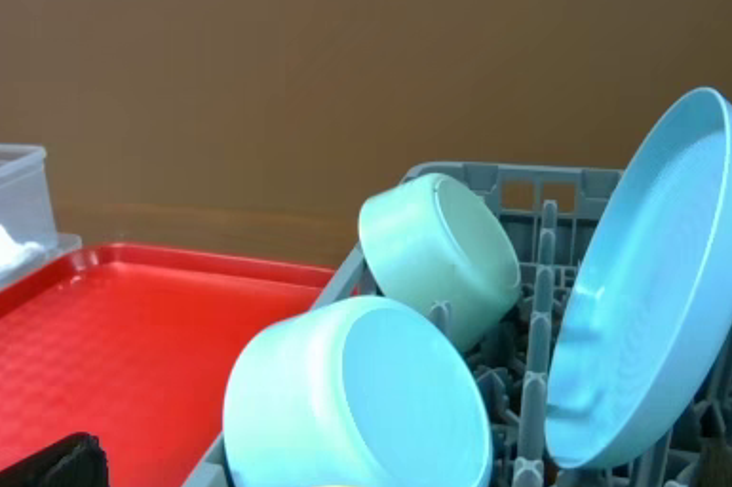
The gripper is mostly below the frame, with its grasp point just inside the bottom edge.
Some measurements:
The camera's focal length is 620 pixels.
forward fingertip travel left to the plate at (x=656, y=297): 212 millimeters
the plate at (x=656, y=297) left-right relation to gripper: right
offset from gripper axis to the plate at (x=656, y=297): right 134 millimeters; down 91 millimeters
